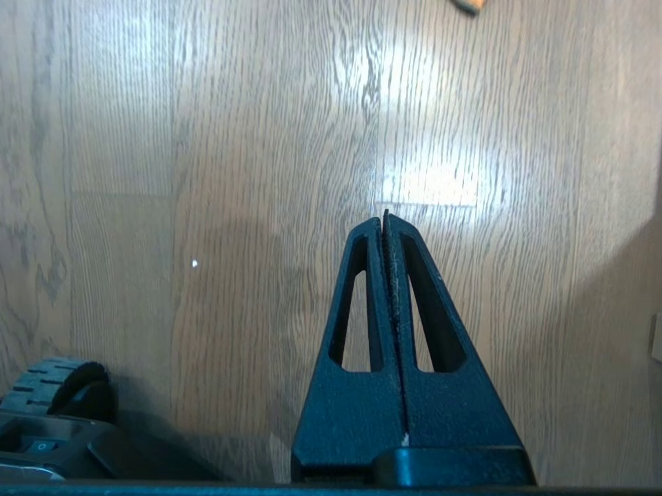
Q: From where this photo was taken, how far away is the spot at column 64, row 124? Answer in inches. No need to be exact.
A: 22
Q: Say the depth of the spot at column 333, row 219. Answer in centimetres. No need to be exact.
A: 56
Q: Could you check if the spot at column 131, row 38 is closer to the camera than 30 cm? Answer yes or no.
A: no
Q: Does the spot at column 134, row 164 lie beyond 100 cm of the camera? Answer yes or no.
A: no
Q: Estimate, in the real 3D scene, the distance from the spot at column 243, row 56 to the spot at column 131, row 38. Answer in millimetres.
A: 141
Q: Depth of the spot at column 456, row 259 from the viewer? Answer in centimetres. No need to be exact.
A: 55
